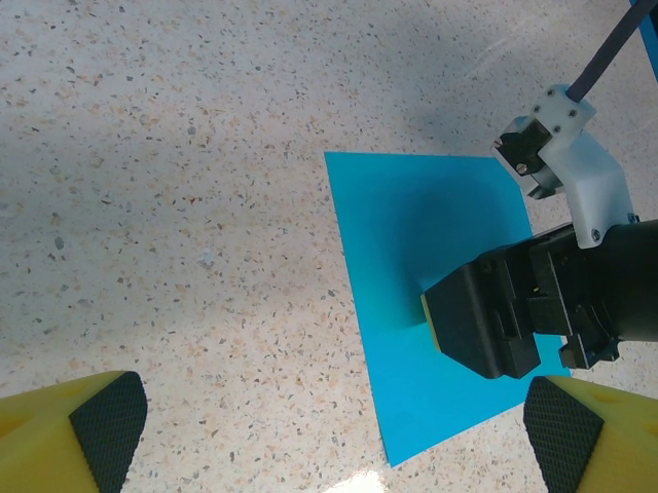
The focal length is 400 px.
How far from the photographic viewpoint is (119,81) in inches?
7.96

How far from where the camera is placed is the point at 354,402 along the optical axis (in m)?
0.23

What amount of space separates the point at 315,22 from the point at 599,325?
251 mm

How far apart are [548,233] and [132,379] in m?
0.19

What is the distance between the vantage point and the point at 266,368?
20.5 centimetres

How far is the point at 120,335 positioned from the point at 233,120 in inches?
5.05

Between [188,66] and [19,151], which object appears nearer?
[19,151]

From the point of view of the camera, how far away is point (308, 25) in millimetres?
271

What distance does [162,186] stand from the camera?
20.1 centimetres

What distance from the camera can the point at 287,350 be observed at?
21.2 cm

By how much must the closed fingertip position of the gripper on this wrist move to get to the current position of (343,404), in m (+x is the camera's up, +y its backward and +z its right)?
(-0.053, -0.128, 0.007)

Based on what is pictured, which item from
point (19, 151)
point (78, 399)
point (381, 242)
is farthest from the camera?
point (381, 242)

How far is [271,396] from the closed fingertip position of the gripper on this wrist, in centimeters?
12.2

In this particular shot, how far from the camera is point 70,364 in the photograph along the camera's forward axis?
0.17 m

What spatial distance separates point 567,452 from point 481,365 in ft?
0.42

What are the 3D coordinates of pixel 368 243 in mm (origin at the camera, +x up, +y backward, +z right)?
(1, -254, 25)

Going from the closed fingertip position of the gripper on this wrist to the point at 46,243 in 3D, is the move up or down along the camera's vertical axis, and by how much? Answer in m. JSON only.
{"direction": "up", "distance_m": 0.035}

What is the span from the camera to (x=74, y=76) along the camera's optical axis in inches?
7.57

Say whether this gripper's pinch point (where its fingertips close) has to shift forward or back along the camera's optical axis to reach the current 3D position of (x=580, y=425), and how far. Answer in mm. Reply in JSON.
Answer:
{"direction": "back", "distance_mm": 20}

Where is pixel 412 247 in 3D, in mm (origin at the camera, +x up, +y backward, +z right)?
(-1, -271, 57)

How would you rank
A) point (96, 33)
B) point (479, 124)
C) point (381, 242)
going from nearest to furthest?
point (96, 33), point (381, 242), point (479, 124)

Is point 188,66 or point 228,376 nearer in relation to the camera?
point 228,376

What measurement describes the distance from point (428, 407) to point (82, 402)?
0.22 m

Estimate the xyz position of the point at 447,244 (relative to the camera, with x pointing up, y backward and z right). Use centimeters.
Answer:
(0.1, -28.7, 8.5)

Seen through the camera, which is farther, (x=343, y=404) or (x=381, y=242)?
(x=381, y=242)

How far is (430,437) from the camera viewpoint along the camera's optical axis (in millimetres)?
243

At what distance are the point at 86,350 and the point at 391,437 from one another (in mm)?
166
